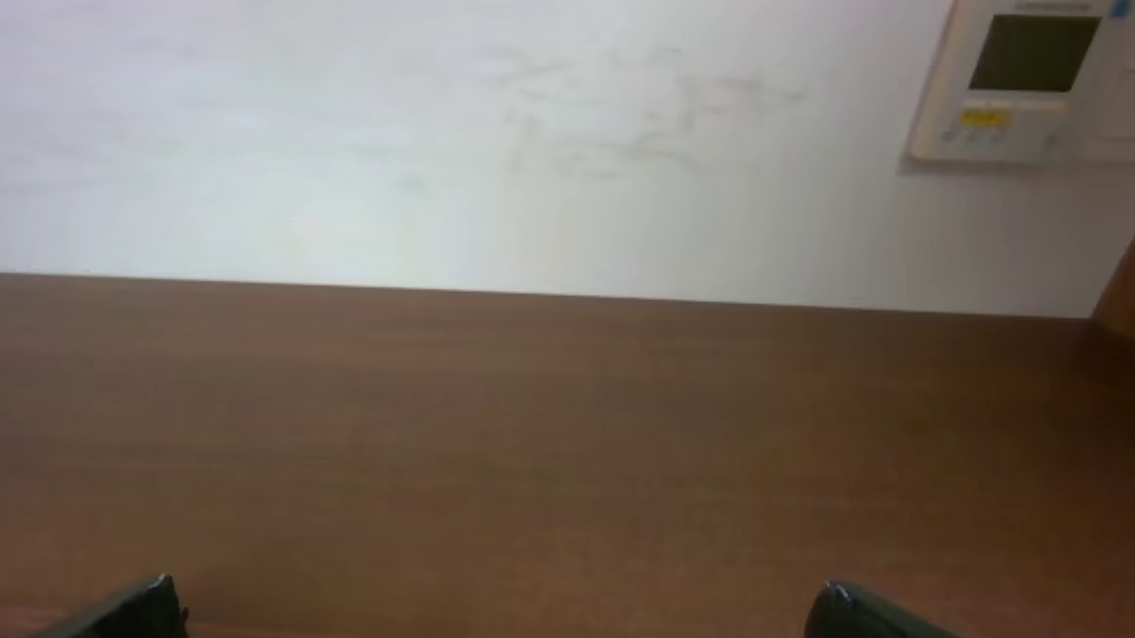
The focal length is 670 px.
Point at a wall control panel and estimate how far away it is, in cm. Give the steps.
Location: (1033, 76)
Endpoints: (930, 82), (1107, 82)
Size in pixels = 1107 - 930 = 177 px
Actual size: about 14.2 cm
Depth = focal length * actual size / size in pixels = 670 * 14.2 / 177 = 53.8 cm
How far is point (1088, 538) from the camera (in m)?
0.368
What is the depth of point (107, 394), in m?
0.457
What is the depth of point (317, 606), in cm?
30.8
